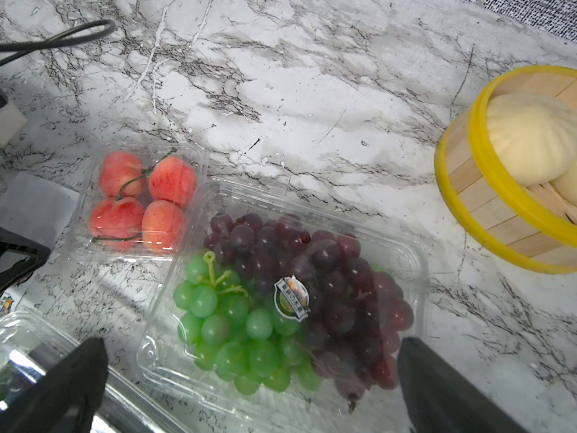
Q1. If the sticker seen at 290,292 were stacked directly on top of the bamboo steamer seen at 501,215, which way would the sticker seen at 290,292 have to shift sideways in the image: left or right?
A1. Right.

Q2. To push the red fruit box seen at 146,179 aside, should the gripper travel along the right or left part of the frame?
A2. Left.

Q3. Which direction, left or right, would the bamboo steamer seen at 501,215 need to go to end up on the other side of the sticker seen at 290,292 as seen by the camera?
A3. Left.

Q4. To tow the red fruit box seen at 146,179 toward the nearer side edge of the picture, do you pull it left?
A4. Yes.

Q5. If a camera's view just spans the sticker seen at 290,292, would the red fruit box seen at 146,179 at that same distance fit inside it too?
A5. No.

